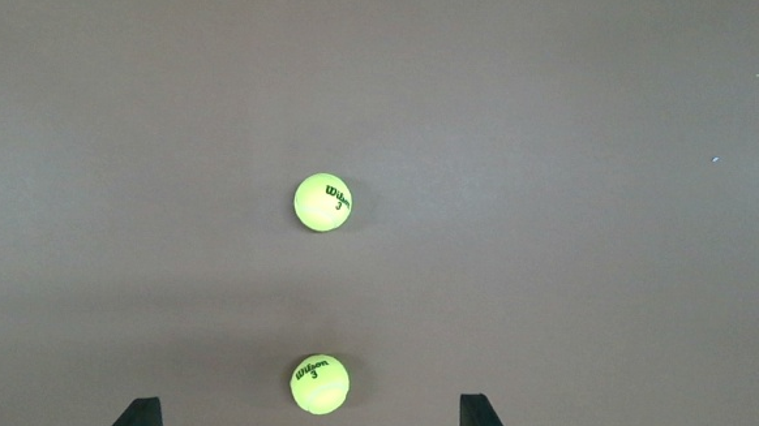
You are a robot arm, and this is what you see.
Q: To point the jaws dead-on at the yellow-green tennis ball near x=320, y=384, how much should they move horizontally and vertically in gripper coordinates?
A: Left: 1.3 centimeters; down: 17.3 centimeters
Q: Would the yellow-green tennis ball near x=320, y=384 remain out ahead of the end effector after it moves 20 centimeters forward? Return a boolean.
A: True
